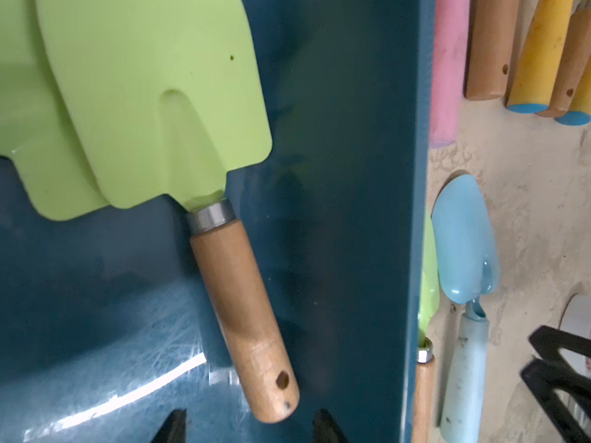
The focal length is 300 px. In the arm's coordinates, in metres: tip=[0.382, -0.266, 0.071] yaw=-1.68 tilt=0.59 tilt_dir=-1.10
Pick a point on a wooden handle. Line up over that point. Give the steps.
Wooden handle: at (243, 318)
Going straight down, the gripper lands at: (201, 331)
Error right in the image ≈ 0.011 m
Error up in the image ≈ 0.011 m
Image right, in the arm's axes = (cos(yaw), sin(yaw)) = (cos(-1.68), sin(-1.68)) = (-0.109, -0.994)
Image up, in the arm's axes = (-sin(yaw), cos(yaw)) = (0.994, -0.109)
Move = error right · image right + error up · image up = 0.011 · (-0.109, -0.994) + 0.011 · (0.994, -0.109) = (0.010, -0.012) m
Target = tip + move = (0.382, -0.266) + (0.010, -0.012) = (0.392, -0.278) m
Distance to move = √(0.010² + (-0.012)²) = 0.016 m
Lined up already (within 0.02 m)? 0.016 < 0.02, so yes
